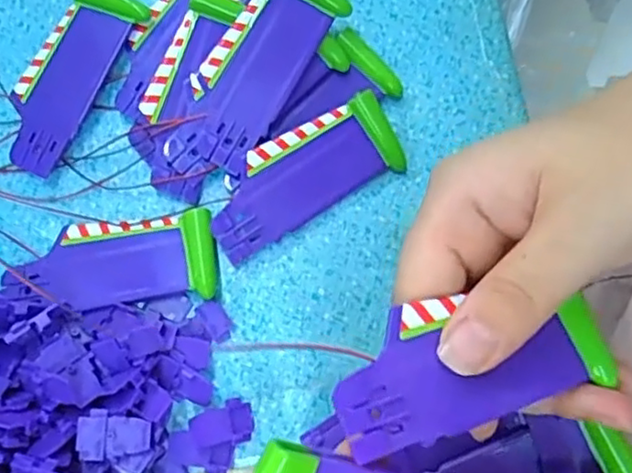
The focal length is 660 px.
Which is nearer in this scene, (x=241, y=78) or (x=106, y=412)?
(x=106, y=412)

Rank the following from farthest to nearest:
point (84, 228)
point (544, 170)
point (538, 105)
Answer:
point (538, 105)
point (84, 228)
point (544, 170)

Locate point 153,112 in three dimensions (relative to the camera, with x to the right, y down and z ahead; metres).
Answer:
(-0.070, -0.053, 0.280)

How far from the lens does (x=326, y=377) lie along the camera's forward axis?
10.90 inches

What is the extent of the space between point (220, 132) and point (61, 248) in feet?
0.275

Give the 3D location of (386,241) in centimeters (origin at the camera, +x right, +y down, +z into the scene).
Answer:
(3.0, 0.2, 28.9)

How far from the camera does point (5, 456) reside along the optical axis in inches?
9.22

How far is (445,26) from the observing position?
306 mm

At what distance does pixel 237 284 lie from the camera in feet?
0.929

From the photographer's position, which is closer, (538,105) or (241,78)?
(241,78)

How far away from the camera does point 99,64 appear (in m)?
0.285

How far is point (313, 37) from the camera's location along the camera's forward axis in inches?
11.14

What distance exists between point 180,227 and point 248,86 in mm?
67

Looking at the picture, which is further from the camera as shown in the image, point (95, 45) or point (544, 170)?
point (95, 45)

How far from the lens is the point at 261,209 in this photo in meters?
0.281

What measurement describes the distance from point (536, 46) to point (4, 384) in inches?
26.64

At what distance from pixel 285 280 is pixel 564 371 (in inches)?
4.77

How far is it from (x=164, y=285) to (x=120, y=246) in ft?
0.087

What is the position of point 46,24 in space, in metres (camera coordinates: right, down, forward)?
(-0.125, -0.098, 0.296)

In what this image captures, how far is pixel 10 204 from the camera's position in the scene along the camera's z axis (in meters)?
0.281

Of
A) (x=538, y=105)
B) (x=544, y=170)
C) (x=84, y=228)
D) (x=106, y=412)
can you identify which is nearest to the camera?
(x=544, y=170)

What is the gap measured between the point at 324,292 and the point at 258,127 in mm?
76

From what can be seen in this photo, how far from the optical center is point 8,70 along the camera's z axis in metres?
0.291
